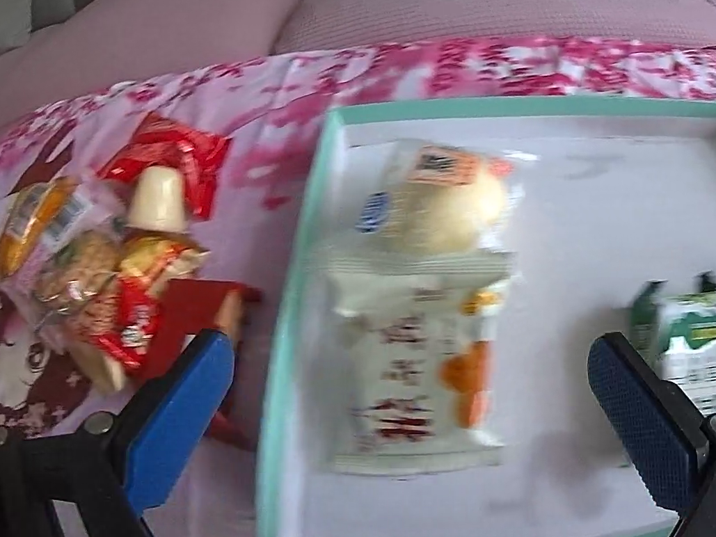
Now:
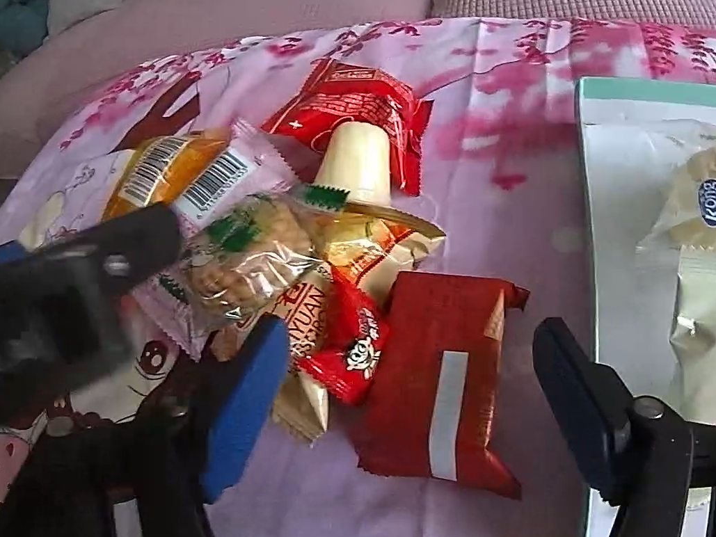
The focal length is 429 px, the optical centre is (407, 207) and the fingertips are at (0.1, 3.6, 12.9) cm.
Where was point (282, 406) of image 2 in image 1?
[97, 375]
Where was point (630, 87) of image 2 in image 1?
[381, 111]
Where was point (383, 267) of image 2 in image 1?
[165, 276]
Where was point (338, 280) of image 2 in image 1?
[124, 286]
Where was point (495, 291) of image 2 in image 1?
[225, 291]
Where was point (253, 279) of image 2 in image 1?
[72, 287]
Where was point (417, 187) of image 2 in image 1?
[209, 212]
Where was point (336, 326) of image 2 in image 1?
[120, 317]
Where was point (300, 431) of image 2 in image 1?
[103, 390]
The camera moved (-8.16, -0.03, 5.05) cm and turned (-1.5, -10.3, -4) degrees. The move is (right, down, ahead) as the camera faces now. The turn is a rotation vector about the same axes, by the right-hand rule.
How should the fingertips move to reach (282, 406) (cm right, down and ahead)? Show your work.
In image 1: (97, 375)
Lens distortion: too large to triangulate
Depth by eye ≈ 13.0 cm
Right of the camera ≈ -4.3 cm
Down from the camera ≈ 6.8 cm
From the fingertips = (right, down, depth) - fingertips = (-4.3, 6.8, 13.0) - (0.1, 3.6, 12.9) = (-4.4, 3.2, 0.1) cm
Would closing now pinch that exact spot? no
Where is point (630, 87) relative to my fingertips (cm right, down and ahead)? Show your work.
In image 1: (381, 111)
Lens distortion: too large to triangulate
Depth by eye ≈ 19.5 cm
Right of the camera ≈ 11.5 cm
Down from the camera ≈ -6.2 cm
From the fingertips = (right, down, depth) - fingertips = (11.5, -6.2, 19.5) - (0.1, 3.6, 12.9) = (11.4, -9.8, 6.6) cm
Would closing now pinch that exact spot? no
